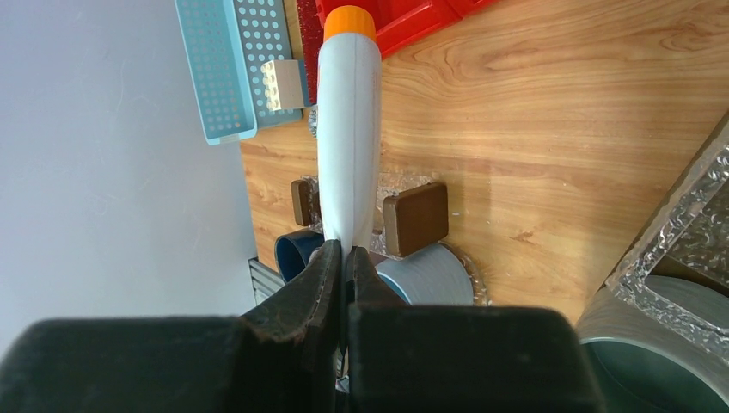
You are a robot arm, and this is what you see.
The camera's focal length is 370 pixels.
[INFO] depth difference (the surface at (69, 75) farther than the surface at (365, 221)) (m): 0.45
